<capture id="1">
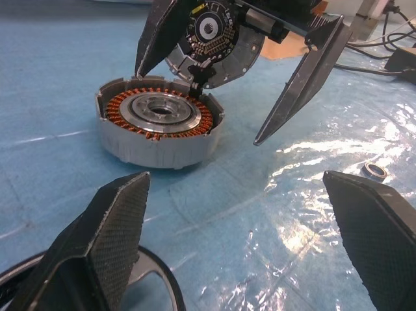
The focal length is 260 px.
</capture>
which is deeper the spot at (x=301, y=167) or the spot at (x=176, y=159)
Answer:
spot at (x=301, y=167)
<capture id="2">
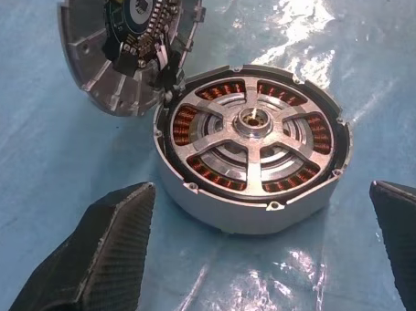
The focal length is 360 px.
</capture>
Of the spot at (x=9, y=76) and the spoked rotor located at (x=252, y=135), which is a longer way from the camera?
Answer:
spot at (x=9, y=76)
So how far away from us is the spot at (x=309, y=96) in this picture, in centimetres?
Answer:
19.3
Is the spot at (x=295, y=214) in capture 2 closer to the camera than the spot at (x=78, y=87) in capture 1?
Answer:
yes
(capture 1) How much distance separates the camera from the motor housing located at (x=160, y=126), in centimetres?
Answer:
17.2
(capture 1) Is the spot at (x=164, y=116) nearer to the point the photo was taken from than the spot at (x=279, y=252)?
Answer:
no
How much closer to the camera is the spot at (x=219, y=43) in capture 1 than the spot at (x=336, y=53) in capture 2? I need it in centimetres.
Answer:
9.7
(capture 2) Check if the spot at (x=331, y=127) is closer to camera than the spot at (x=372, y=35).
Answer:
yes
